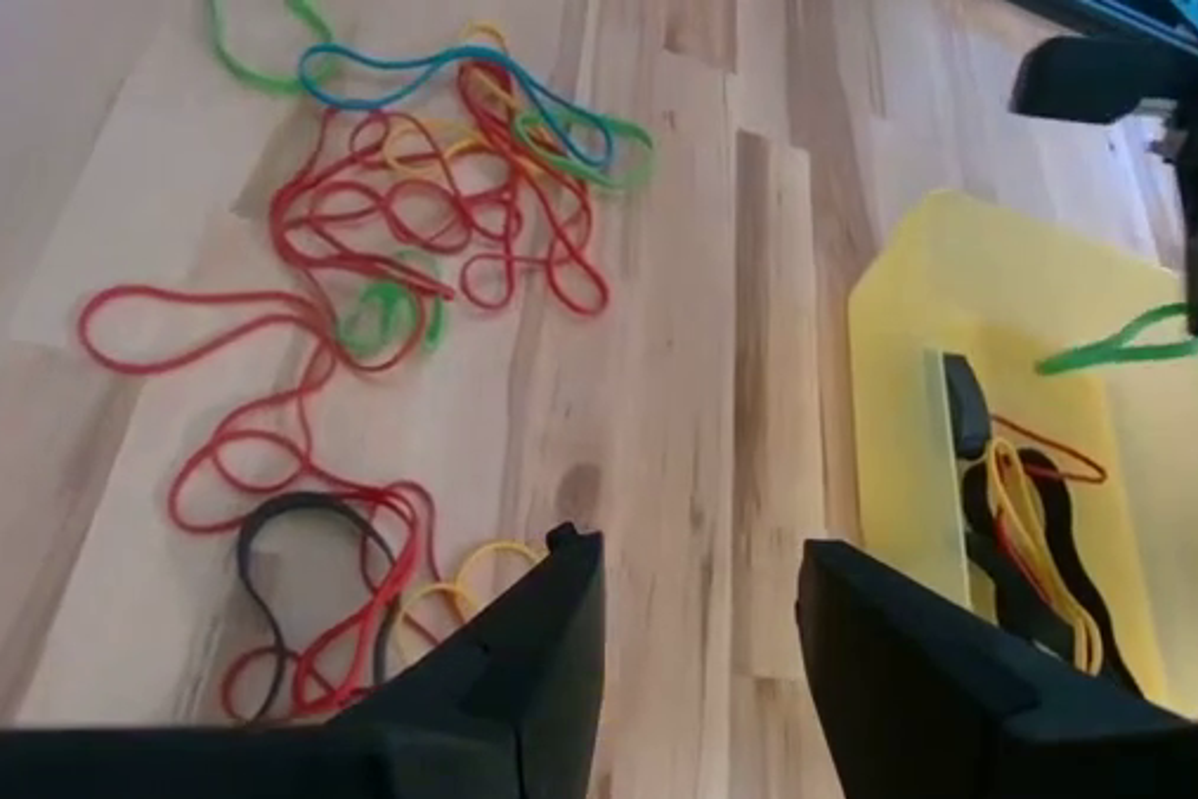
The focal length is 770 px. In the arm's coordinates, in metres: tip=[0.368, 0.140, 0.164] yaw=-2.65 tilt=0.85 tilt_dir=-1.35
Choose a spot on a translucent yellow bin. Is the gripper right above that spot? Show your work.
Translucent yellow bin: at (988, 287)
Going straight down, the gripper lands at: (519, 693)
Error right in the image ~ 0.222 m
Error up in the image ~ 0.203 m
Image right, in the arm's axes = (cos(yaw), sin(yaw)) = (cos(-2.65), sin(-2.65)) = (-0.882, -0.472)
Image up, in the arm's axes = (-sin(yaw), cos(yaw)) = (0.472, -0.882)
Move = error right * image right + error up * image up = 0.222 * (-0.882, -0.472) + 0.203 * (0.472, -0.882) = (-0.100, -0.284) m
New position = tip + move = (0.368, 0.140) + (-0.100, -0.284) = (0.268, -0.144) m
Length of the move = sqrt((-0.100)**2 + (-0.284)**2) = 0.301 m
Lined up (within 0.02 m)? 0.301 >= 0.02, so no
